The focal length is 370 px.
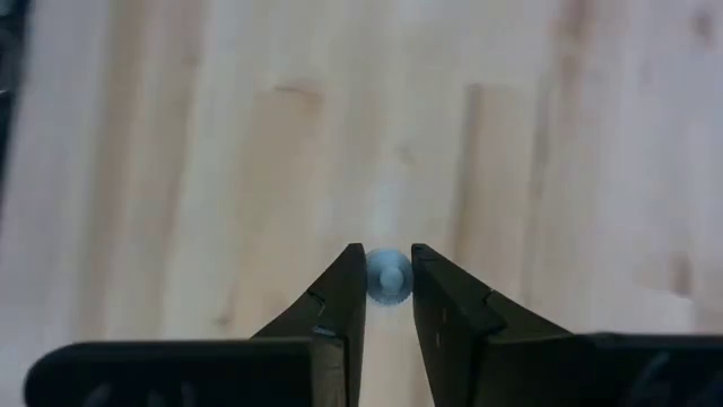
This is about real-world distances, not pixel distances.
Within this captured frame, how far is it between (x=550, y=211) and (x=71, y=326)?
32.1cm

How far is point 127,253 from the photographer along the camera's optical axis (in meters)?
0.25

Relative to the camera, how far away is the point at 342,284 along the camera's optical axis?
0.08 meters

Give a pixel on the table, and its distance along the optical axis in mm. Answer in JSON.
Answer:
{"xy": [225, 147], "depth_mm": 242}

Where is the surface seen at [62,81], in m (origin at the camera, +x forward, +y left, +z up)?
(0.262, 0.215, 0.088)

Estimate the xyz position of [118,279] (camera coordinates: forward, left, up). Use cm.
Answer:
(24.7, 16.4, -5.2)

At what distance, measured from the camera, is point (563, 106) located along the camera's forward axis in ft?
0.70

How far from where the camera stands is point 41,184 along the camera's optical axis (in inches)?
10.22

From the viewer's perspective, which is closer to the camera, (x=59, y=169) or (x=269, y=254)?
(x=269, y=254)

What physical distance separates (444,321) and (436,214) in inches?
5.75

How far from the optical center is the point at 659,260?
20.2 centimetres

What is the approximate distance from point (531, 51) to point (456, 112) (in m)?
0.06

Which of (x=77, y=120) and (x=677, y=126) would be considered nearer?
(x=677, y=126)

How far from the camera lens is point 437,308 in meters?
0.08

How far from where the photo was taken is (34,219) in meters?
0.26

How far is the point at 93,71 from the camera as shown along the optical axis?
26.0 cm

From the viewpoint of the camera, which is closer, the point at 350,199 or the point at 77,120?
the point at 350,199

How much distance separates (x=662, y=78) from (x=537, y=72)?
6.9 cm
